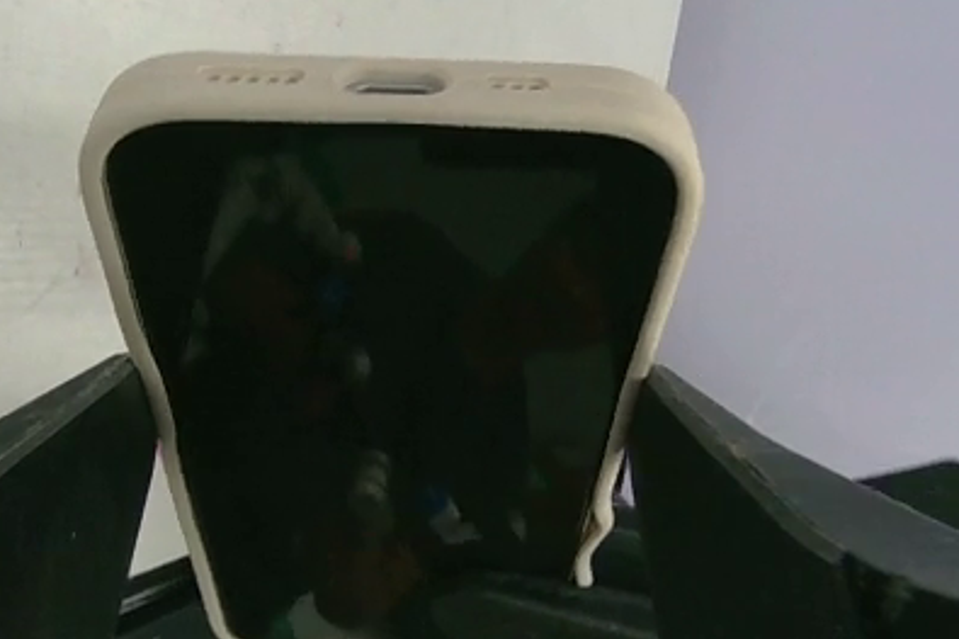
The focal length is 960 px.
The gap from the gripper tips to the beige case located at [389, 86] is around 5 centimetres.
